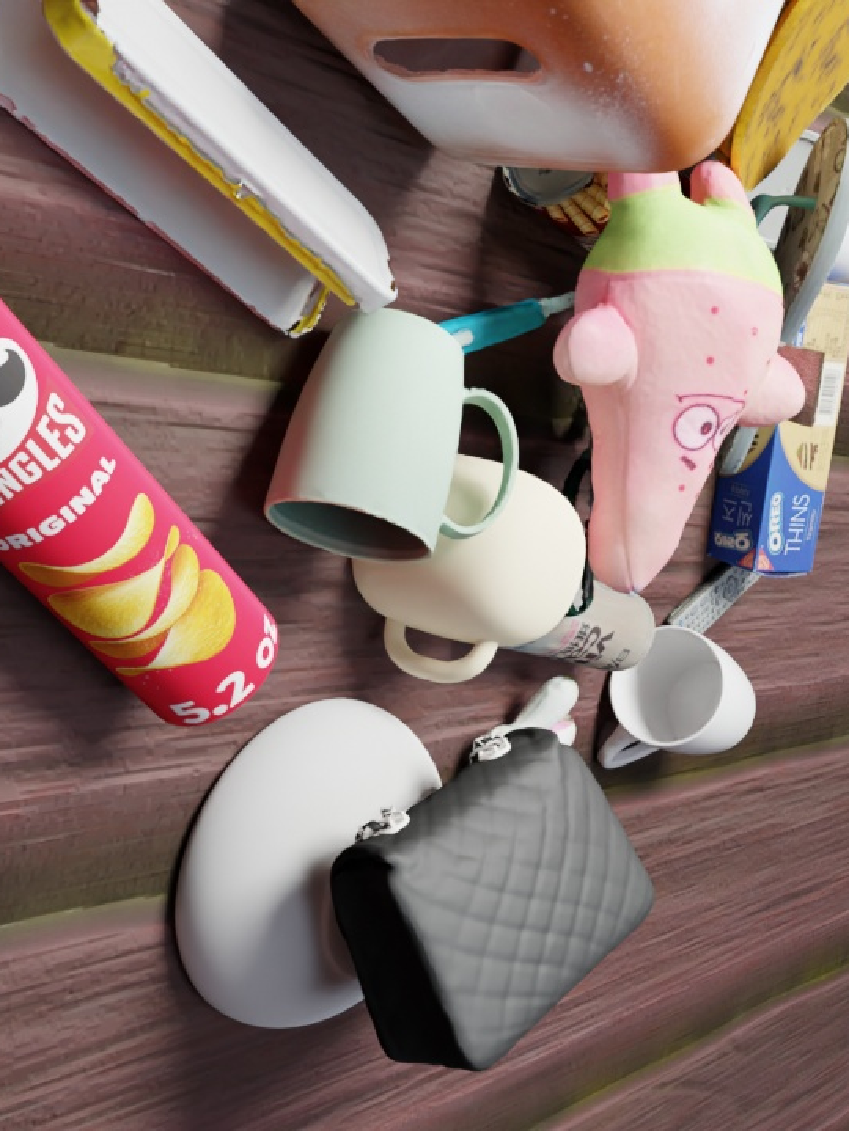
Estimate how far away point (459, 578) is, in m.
0.704
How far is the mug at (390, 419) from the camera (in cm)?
68.8
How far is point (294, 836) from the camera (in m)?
0.715
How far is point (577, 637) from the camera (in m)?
0.840
